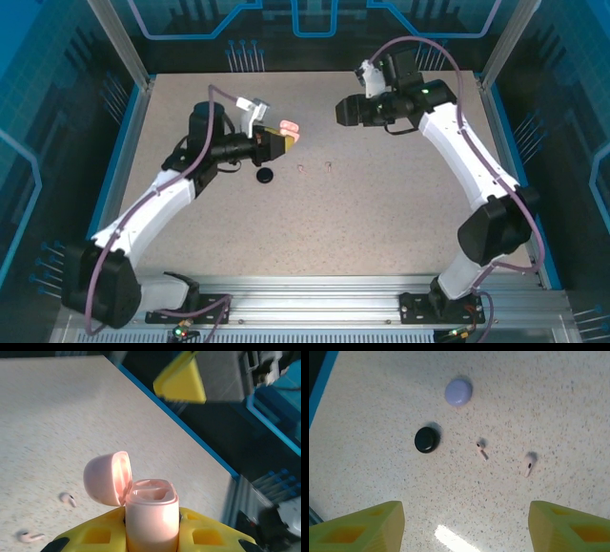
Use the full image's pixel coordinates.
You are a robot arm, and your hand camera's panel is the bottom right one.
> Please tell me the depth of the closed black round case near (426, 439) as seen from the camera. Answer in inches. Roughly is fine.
16 inches
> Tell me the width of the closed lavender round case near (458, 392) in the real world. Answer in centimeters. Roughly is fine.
5 centimeters
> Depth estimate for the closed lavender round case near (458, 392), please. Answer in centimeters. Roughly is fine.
39 centimeters
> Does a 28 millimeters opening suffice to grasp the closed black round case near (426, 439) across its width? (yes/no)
No
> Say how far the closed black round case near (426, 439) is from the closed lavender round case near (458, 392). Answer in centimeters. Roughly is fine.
10 centimeters
